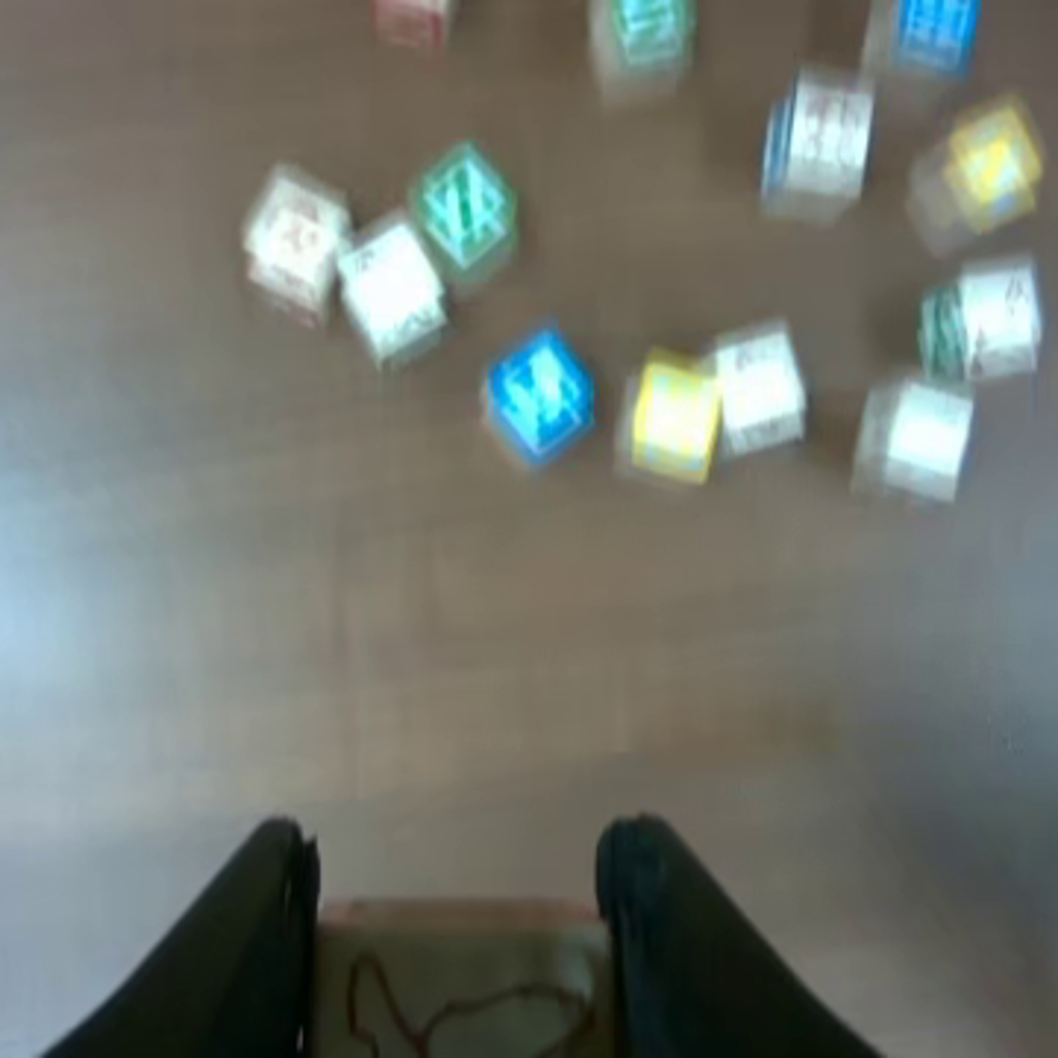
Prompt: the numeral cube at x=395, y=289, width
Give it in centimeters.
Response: 3.4

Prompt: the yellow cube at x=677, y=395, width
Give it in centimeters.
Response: 3.1

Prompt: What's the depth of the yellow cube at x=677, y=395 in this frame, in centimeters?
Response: 34.7

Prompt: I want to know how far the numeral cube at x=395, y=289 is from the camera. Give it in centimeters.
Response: 34.2

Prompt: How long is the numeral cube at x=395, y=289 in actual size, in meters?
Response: 0.050

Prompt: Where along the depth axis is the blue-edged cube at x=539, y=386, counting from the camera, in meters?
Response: 0.345

